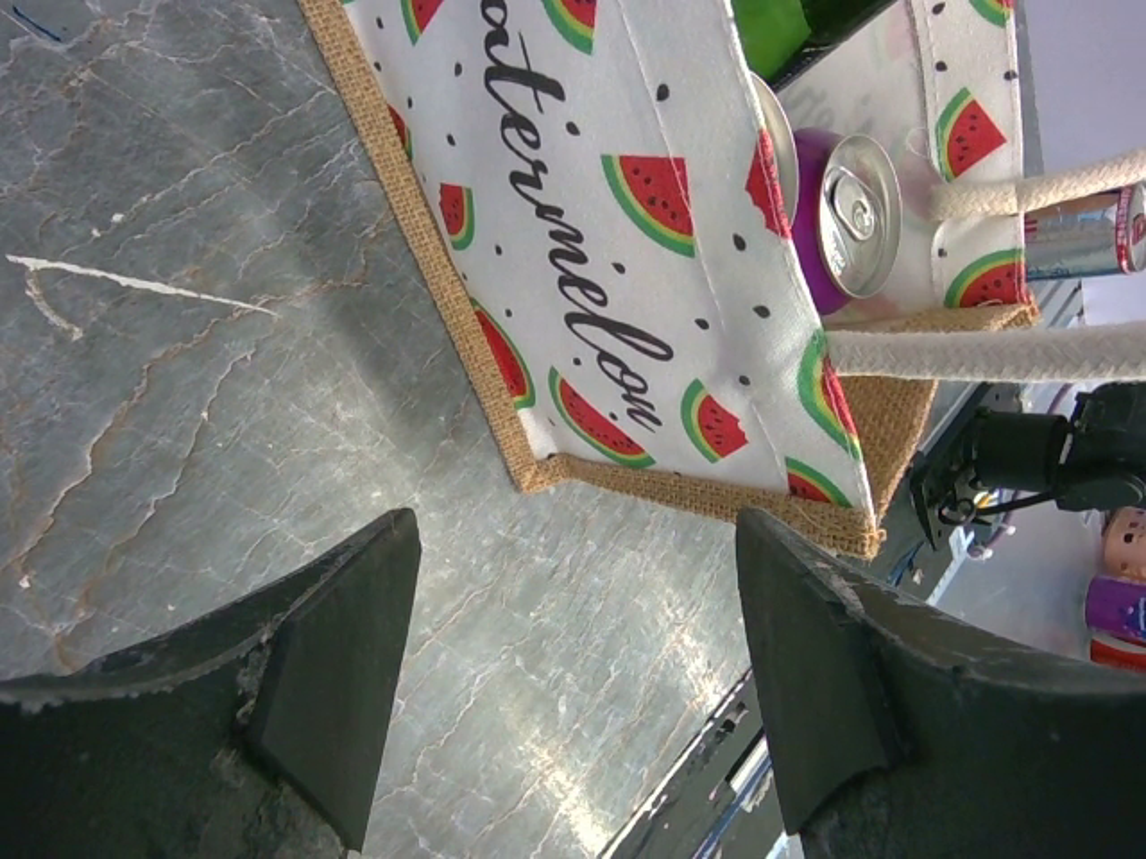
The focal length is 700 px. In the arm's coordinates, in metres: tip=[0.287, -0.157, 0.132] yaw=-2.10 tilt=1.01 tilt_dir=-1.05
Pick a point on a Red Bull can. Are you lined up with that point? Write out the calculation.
Red Bull can: pixel (1087, 237)
Where the gripper would land if lowered vertically: (356, 471)
Error right in the picture: about 0.405 m
Error up in the picture: about 0.116 m
Picture right, in the arm's axes = (cos(yaw), sin(yaw)) = (cos(-2.10), sin(-2.10)) = (-0.505, -0.863)
Picture up, in the arm's axes = (-sin(yaw), cos(yaw)) = (0.863, -0.505)
Move = error right * picture right + error up * picture up = 0.405 * (-0.505, -0.863) + 0.116 * (0.863, -0.505) = (-0.104, -0.408) m
New position = tip + move = (0.287, -0.157) + (-0.104, -0.408) = (0.183, -0.565) m
Distance to move = sqrt((-0.104)^2 + (-0.408)^2) = 0.421 m
Lined up (within 0.02 m)? 0.421 >= 0.02, so no
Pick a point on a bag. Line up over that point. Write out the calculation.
Bag: pixel (570, 153)
Where the gripper would land if lowered vertically: (356, 471)
Error right in the picture: about 0.020 m
Error up in the picture: about 0.087 m
Picture right, in the arm's axes = (cos(yaw), sin(yaw)) = (cos(-2.10), sin(-2.10)) = (-0.505, -0.863)
Picture up, in the arm's axes = (-sin(yaw), cos(yaw)) = (0.863, -0.505)
Move = error right * picture right + error up * picture up = 0.020 * (-0.505, -0.863) + 0.087 * (0.863, -0.505) = (0.065, -0.061) m
New position = tip + move = (0.287, -0.157) + (0.065, -0.061) = (0.352, -0.218) m
Distance to move = sqrt(0.065^2 + (-0.061)^2) = 0.089 m
Lined up already (within 0.02 m)? 0.089 >= 0.02, so no
